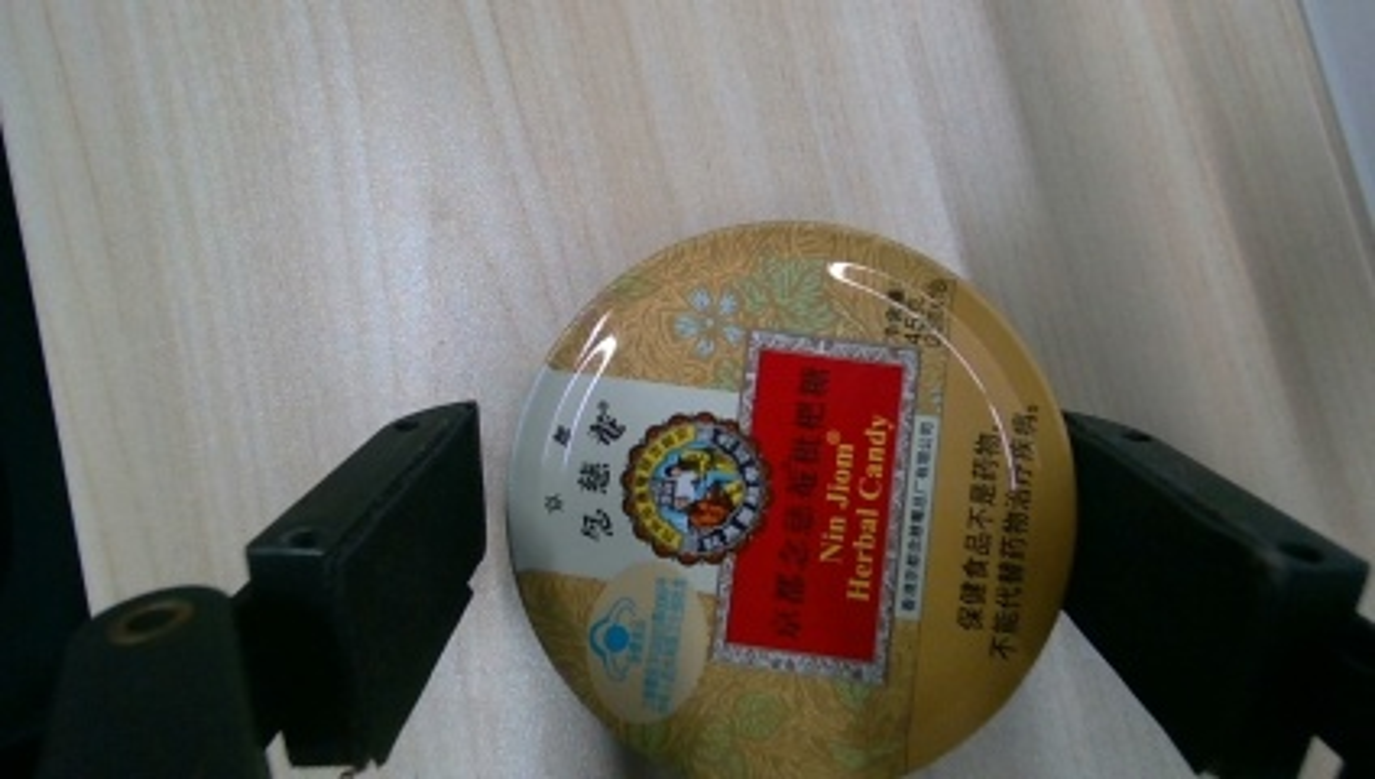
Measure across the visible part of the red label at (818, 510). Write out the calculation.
Physical span ~ 3.7 cm
Opposite edges: (801, 650), (838, 357)
Span in pixels = sqrt((838 - 801)**2 + (650 - 357)**2) = 295 px
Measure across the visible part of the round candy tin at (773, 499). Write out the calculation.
Physical span ~ 6.1 cm
Opposite edges: (510, 499), (1071, 499)
Span in pixels = 1071 - 510 = 561 px
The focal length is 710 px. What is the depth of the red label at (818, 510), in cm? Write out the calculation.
Depth = focal length * physical span / span in pixels = 710 * 3.7 / 295 = 8.9 cm
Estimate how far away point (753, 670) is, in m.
0.087
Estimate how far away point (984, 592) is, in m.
0.087
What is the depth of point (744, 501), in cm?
8.9
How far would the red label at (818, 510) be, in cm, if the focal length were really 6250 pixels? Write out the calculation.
Depth = focal length * physical span / span in pixels = 6250 * 3.7 / 295 = 78.4 cm
